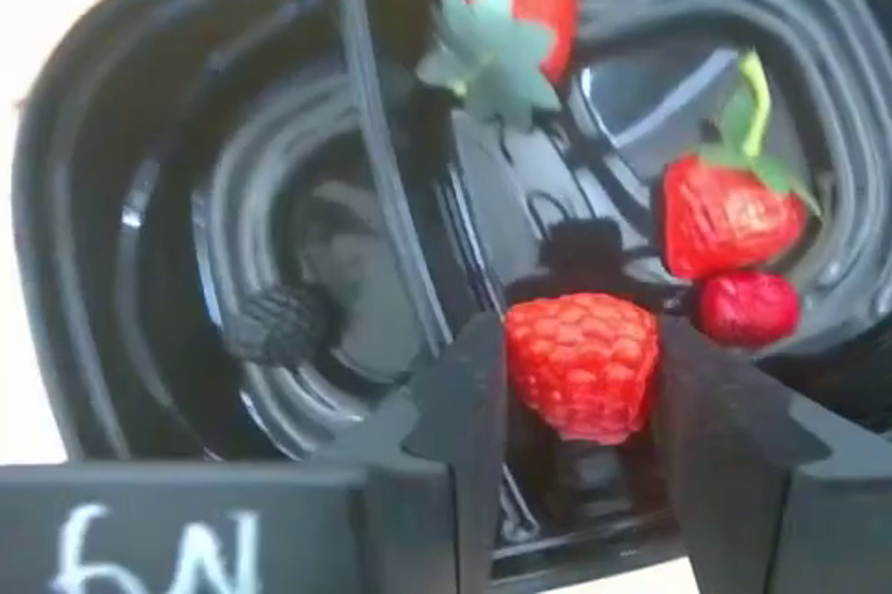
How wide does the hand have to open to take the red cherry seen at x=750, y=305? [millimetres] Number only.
23

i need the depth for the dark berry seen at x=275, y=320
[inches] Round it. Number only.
6

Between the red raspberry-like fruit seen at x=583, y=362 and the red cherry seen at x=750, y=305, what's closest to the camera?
red raspberry-like fruit

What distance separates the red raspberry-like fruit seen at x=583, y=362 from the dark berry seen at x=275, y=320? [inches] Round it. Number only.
4

